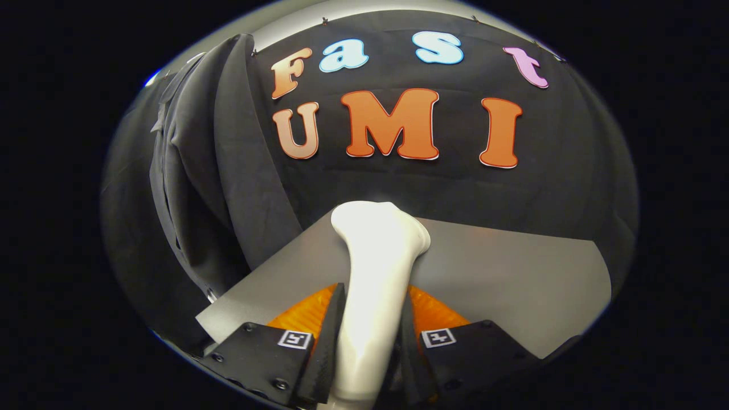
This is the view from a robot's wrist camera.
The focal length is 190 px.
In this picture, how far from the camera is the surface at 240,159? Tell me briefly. 15.7 cm or so.
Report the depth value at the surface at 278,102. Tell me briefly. 70.0 cm.
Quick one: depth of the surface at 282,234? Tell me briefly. 23.8 cm from the camera.
